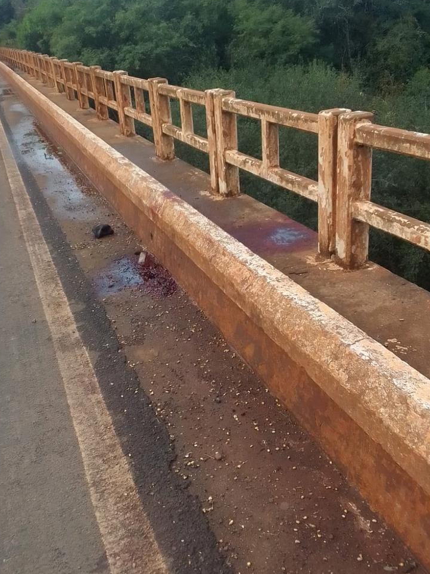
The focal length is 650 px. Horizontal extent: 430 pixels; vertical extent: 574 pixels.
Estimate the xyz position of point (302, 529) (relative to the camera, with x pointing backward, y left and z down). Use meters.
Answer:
(-2.83, -0.38, 1.06)

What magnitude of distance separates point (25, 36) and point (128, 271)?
40.1 meters

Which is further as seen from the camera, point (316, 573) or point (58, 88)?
point (58, 88)

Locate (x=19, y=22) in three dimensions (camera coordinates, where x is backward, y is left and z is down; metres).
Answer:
(-54.05, 16.36, -22.11)

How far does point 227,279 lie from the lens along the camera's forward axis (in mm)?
4089

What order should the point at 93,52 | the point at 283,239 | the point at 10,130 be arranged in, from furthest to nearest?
the point at 93,52 > the point at 10,130 > the point at 283,239

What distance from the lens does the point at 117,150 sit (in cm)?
936

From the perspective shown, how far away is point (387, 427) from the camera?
8.50ft

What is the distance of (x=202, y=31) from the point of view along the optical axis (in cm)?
2879

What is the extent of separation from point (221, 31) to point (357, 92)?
428 inches

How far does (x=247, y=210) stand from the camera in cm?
612

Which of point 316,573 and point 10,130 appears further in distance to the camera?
point 10,130

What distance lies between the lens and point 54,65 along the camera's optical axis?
18.4 metres

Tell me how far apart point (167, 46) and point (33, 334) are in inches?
923

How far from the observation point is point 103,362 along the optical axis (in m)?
4.29

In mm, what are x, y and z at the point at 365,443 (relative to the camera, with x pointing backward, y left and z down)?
(-2879, -667, 692)

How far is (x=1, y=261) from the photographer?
6421 millimetres

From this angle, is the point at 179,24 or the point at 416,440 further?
the point at 179,24

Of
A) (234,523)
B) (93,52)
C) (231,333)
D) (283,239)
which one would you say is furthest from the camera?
(93,52)

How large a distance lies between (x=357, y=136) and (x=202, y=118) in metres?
15.3

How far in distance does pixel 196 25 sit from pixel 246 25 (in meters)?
2.21

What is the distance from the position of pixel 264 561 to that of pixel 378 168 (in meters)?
13.7

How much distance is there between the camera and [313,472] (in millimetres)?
3145
